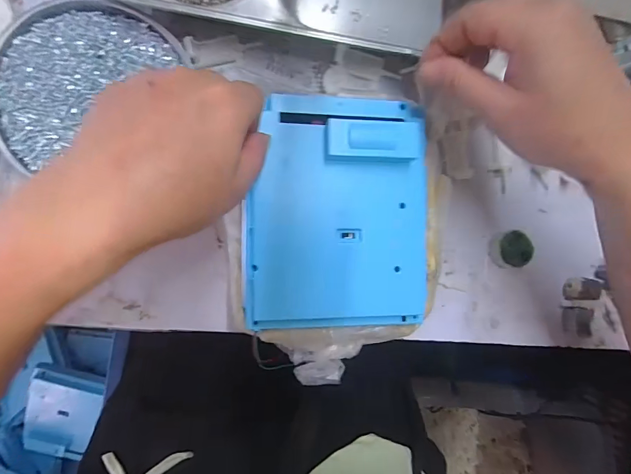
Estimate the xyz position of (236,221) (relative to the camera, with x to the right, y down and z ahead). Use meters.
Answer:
(-0.056, -0.011, 0.283)

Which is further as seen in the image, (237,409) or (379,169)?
(237,409)

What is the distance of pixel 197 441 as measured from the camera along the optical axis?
0.376 metres

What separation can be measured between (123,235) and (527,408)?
2.562 ft

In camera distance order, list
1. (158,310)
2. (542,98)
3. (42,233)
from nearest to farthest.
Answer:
(42,233) < (542,98) < (158,310)

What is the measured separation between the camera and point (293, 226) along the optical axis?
26.7 centimetres

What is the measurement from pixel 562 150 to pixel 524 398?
2.183ft

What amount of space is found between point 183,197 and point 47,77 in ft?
0.619

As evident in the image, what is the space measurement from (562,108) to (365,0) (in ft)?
0.658

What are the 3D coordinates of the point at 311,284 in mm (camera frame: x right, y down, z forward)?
(-3, 33, 274)

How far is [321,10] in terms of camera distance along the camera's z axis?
0.317m

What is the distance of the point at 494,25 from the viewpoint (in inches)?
8.21

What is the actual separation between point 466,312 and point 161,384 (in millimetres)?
304

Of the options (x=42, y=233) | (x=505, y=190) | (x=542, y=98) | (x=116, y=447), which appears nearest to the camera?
(x=42, y=233)

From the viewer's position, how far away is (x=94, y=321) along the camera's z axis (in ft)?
0.999

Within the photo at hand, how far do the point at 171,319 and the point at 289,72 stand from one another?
21.9cm

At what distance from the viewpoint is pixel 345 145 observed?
258 millimetres

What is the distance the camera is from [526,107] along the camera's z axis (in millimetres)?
207

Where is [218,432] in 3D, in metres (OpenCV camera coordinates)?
(-0.091, 0.184, 0.376)

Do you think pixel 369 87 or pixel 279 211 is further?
pixel 369 87

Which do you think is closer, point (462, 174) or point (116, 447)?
point (462, 174)

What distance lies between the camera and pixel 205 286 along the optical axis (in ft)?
1.038

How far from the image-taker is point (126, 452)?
387 millimetres
